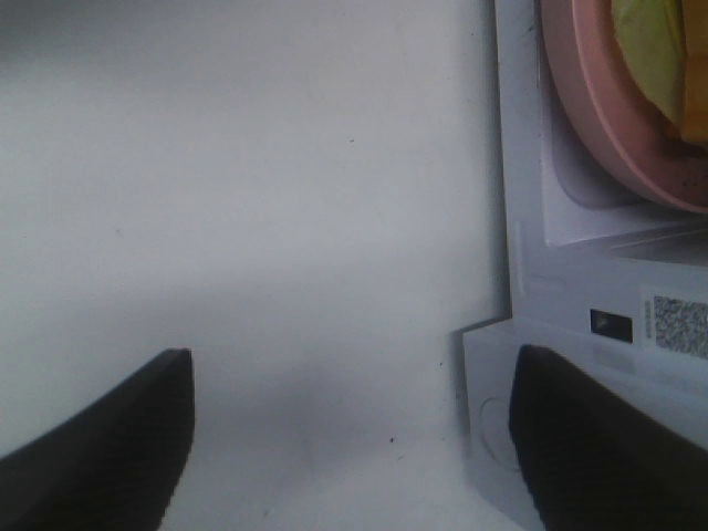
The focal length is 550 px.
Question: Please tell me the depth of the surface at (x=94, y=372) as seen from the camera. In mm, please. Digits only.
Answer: 240

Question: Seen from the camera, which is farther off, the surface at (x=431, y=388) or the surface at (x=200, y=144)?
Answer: surface at (x=431, y=388)

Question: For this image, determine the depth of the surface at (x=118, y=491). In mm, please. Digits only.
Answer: 83

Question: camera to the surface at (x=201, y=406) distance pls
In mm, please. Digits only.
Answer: 261

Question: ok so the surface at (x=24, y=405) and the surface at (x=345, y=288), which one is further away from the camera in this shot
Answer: surface at (x=345, y=288)

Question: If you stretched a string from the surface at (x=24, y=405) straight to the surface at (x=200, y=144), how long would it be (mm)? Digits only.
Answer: 132

